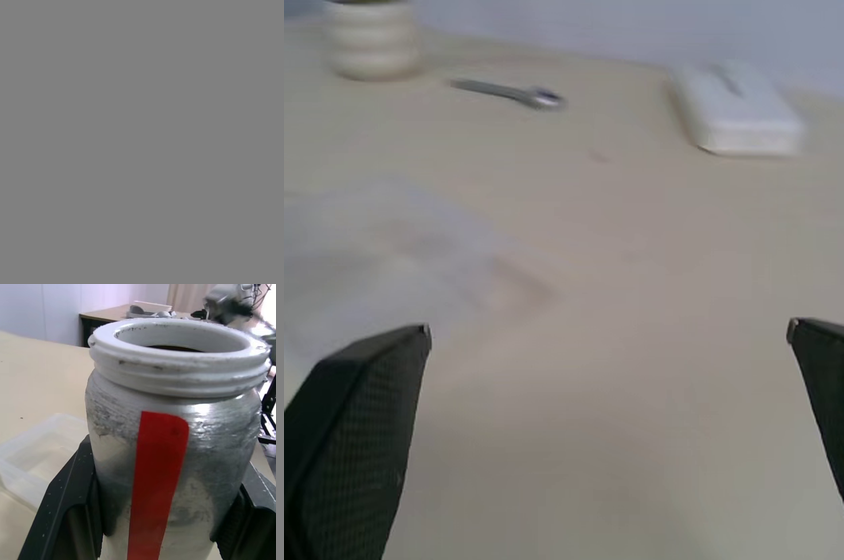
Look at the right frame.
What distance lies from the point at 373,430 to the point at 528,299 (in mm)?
206

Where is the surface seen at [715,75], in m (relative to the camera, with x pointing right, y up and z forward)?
(0.153, 0.206, 0.531)

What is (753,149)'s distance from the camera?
0.443 m

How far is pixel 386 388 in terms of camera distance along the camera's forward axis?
0.079 m

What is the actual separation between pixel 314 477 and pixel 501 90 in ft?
1.811

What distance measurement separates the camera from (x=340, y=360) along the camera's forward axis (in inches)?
2.94

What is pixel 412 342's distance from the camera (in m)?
0.094

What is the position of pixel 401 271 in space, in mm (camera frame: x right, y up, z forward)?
(-92, 5, 297)

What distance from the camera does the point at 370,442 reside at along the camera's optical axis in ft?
0.238

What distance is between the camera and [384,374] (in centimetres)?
7.8

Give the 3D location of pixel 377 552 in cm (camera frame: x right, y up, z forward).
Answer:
(-2.7, -3.9, 7.4)

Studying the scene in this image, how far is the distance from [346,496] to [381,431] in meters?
0.013

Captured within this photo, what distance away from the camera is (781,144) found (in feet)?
1.463

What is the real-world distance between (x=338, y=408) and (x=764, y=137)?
0.449 m

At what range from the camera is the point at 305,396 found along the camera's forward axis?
6.8 centimetres

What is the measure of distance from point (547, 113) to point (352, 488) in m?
0.490

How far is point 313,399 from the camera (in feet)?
0.219
